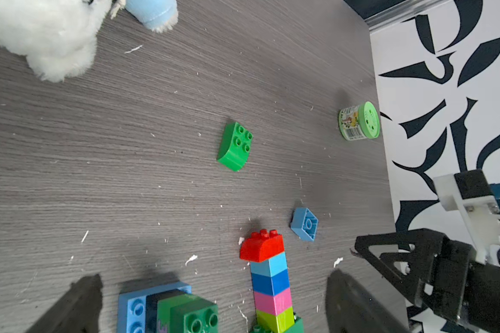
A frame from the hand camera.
The light blue brick at (x=305, y=221) is positioned to the gripper's right.
With respect to the fingers, the green brick at (x=236, y=143) is located on the right.
Looking down the gripper's axis, the fingertips are behind the light blue brick at (x=305, y=221) by twenty-five centimetres.
